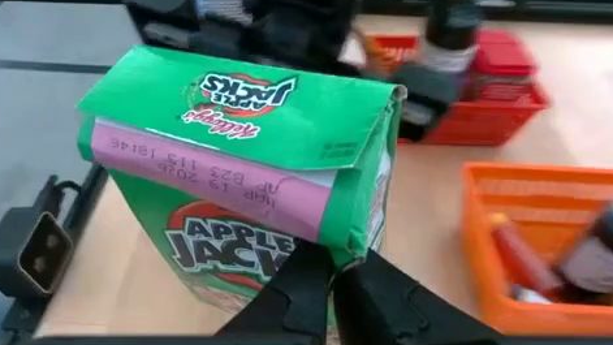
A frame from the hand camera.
Say which is more distant from the camera: the surface at (486,55) or the surface at (299,326).
=> The surface at (486,55)
Say which is more distant from the camera: the surface at (17,223) or the surface at (48,151).
=> The surface at (48,151)
Say which is more distant from the camera: the surface at (484,284) or the surface at (557,206).
=> The surface at (557,206)
How far from the camera would you say the surface at (574,298) is, in meters?
=> Approx. 0.288 m
What's the spatial distance between the surface at (486,55) and the surface at (299,326), in meters?
=> Approx. 0.360 m
